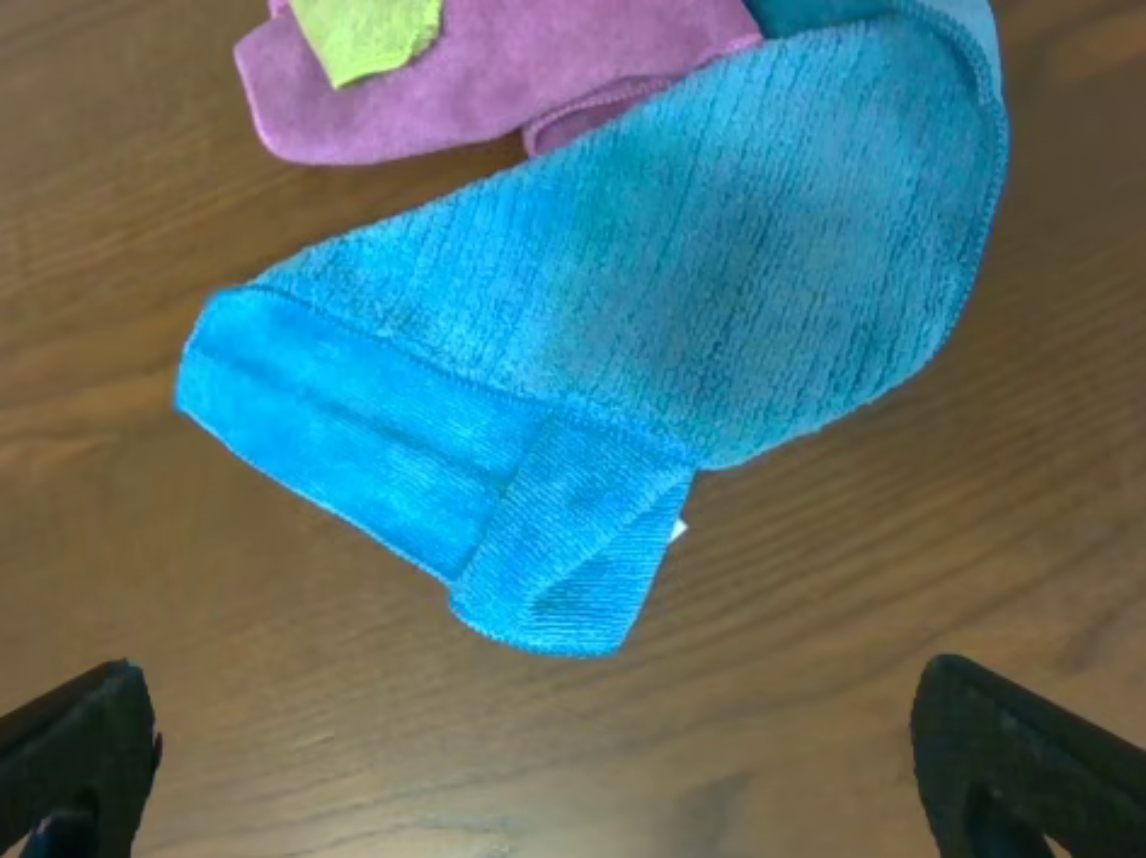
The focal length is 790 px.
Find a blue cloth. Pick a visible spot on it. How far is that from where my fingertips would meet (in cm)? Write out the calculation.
Where the fingertips would meet: at (519, 721), depth ≈ 9.5 cm
Blue cloth: at (546, 347), depth ≈ 26.7 cm
Ahead = object depth - fingertip depth = 26.7 - 9.5 = 17.2 cm
Right of the fingertips ≈ 0.9 cm
Down from the fingertips ≈ -6.3 cm
Total distance = √(ahead² + right² + down²) = √(17.2² + 0.9² + (-6.3)²) = 18.3 cm
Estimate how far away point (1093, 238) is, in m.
0.254
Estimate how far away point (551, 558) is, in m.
0.237
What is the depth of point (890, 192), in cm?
25.4
